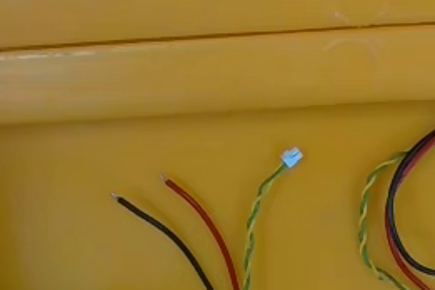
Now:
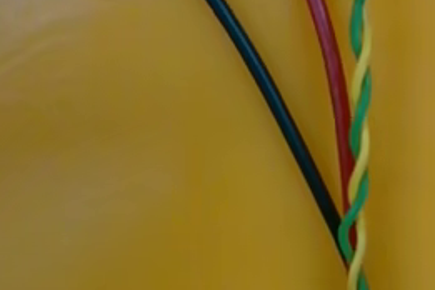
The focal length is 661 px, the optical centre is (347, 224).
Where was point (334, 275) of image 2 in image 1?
out of view
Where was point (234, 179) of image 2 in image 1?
out of view
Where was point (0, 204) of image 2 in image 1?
out of view
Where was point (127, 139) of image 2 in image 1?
out of view
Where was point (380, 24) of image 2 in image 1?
out of view
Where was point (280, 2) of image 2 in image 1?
[222, 281]
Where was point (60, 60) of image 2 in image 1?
[148, 288]
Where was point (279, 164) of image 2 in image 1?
out of view
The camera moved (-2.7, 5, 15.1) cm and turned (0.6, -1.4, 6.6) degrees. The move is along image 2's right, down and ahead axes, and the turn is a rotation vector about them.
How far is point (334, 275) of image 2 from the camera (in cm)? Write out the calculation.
Match in image 1: out of view, so can't triangulate
Estimated depth ~ 8.4 cm
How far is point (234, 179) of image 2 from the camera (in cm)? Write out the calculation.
Match in image 1: out of view, so can't triangulate
Estimated depth ~ 7.9 cm
